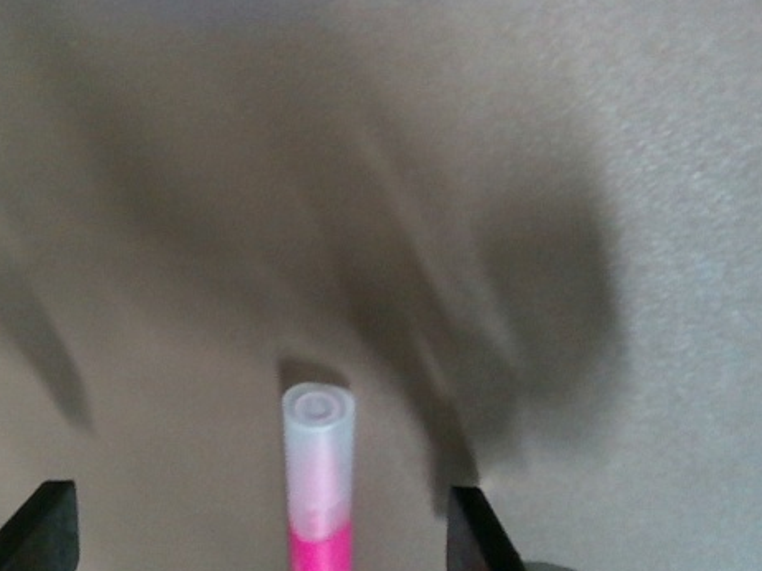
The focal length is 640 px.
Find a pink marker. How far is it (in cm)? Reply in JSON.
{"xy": [319, 410], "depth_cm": 13.7}
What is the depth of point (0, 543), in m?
0.123
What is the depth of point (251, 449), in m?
0.157
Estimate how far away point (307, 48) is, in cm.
10.5
